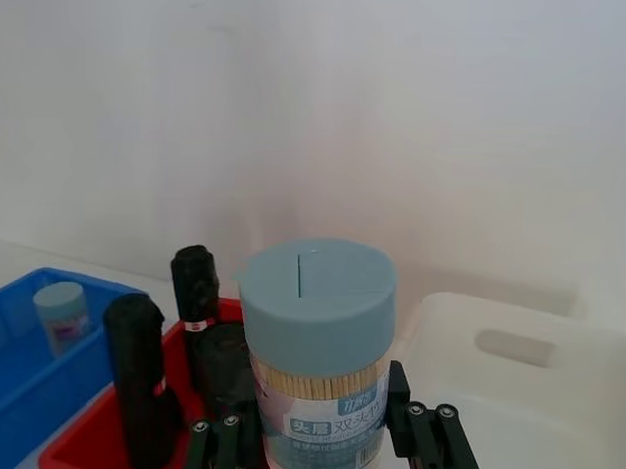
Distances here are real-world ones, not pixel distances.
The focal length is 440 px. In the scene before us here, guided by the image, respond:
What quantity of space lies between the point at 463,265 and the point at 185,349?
31.2 centimetres

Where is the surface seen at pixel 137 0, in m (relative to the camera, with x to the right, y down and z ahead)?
(-0.201, -0.268, 0.505)

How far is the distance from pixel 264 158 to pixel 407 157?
168mm

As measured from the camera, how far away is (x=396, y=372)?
151 mm

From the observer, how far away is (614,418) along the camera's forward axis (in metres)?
0.383

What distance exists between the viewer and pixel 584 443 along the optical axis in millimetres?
399

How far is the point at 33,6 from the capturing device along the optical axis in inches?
21.92

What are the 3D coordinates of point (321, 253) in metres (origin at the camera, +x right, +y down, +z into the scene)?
(0.003, 0.006, 0.138)

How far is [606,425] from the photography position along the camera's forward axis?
0.392 meters

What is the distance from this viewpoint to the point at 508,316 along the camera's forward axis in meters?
0.417

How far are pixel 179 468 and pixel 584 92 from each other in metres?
0.483

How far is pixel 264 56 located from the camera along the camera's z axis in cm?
47.8

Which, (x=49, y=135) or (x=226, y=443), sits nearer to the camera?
(x=226, y=443)

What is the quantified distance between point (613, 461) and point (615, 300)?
0.154m

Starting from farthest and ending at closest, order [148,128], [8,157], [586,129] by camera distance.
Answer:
1. [8,157]
2. [148,128]
3. [586,129]

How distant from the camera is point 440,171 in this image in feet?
1.498

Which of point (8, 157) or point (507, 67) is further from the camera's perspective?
point (8, 157)

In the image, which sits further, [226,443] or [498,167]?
[498,167]

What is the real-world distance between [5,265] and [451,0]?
0.735m

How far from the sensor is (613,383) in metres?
0.384

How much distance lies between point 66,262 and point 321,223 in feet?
1.509

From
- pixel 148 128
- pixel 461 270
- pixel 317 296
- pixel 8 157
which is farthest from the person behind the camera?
pixel 8 157

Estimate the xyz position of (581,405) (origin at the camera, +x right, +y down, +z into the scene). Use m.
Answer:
(0.252, 0.161, 0.408)
